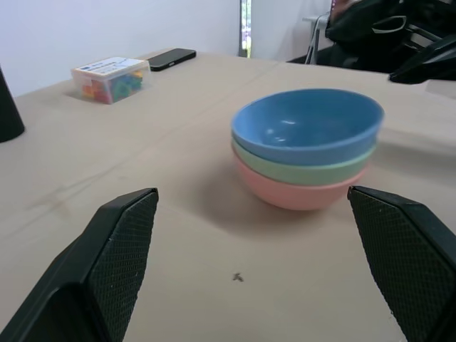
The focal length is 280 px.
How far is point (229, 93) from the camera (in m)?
0.559
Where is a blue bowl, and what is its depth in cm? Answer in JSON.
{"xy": [269, 135], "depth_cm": 32.6}
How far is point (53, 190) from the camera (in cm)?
33.4
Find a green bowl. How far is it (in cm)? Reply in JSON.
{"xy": [323, 174], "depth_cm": 22.9}
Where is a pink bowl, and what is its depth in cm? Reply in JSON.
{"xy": [283, 195], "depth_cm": 25.1}
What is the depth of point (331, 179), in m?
0.234
